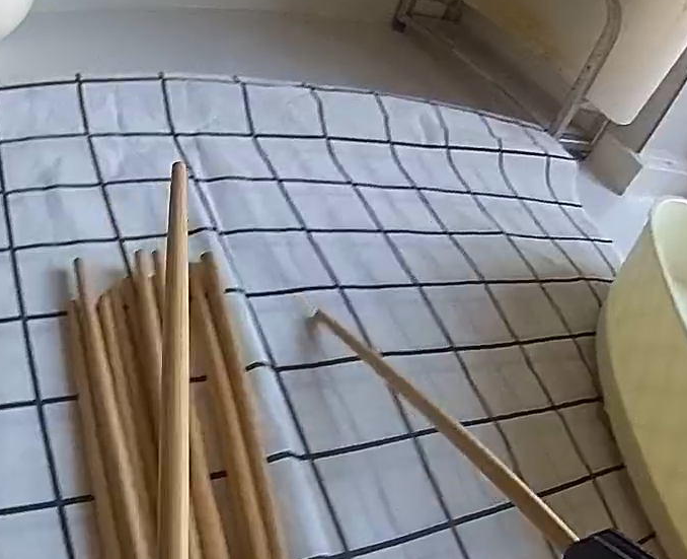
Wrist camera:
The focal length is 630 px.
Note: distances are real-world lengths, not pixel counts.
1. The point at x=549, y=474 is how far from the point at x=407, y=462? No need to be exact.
8 centimeters
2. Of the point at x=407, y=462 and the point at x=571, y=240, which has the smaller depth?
The point at x=407, y=462
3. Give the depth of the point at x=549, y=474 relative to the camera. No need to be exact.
26 centimeters
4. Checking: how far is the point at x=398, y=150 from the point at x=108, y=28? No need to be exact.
23 centimeters
